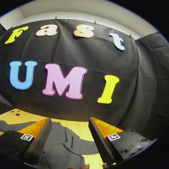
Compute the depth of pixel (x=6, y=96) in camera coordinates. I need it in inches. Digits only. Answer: 19.4
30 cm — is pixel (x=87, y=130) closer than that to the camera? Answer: No.
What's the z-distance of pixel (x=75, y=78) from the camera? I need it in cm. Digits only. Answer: 60.4
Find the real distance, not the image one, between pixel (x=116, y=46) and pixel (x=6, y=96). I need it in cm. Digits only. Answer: 137.9
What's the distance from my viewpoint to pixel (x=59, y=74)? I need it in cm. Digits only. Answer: 57.6
